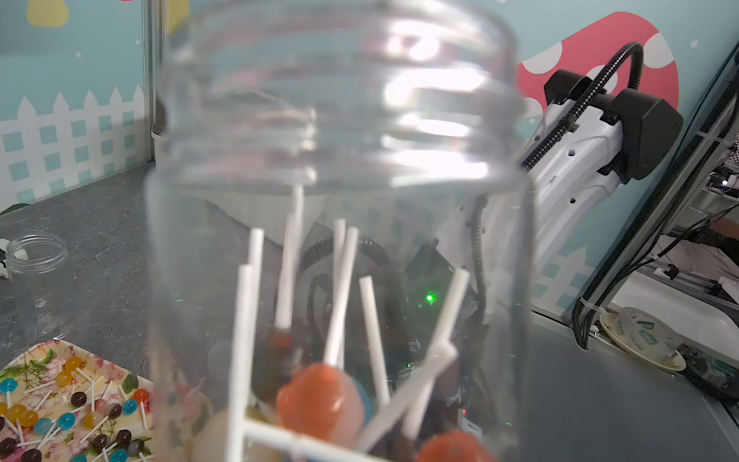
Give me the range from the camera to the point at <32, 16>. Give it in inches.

~21.4 inches.

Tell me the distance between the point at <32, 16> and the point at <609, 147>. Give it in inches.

~32.5 inches.

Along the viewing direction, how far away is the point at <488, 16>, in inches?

~23.6 inches.

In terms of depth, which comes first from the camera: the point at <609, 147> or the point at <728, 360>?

The point at <609, 147>.

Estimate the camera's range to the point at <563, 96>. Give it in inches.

~15.5 inches.

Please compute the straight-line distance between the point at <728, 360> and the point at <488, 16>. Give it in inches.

~31.9 inches.

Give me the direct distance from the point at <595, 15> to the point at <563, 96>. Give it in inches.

~12.4 inches.

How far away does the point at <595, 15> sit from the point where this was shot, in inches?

~23.8 inches.

